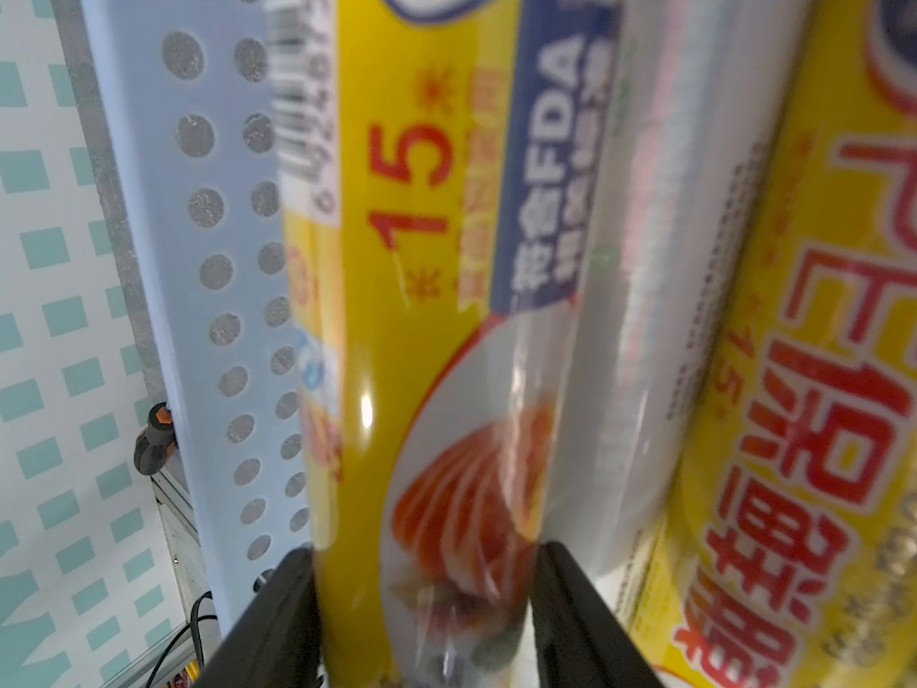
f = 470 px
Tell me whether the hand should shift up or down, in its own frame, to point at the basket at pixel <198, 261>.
up
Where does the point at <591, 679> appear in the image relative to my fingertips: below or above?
below
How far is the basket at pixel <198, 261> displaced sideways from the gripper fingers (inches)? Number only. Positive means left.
2.2
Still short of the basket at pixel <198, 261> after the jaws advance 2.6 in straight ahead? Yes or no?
no
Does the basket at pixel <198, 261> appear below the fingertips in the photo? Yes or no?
no
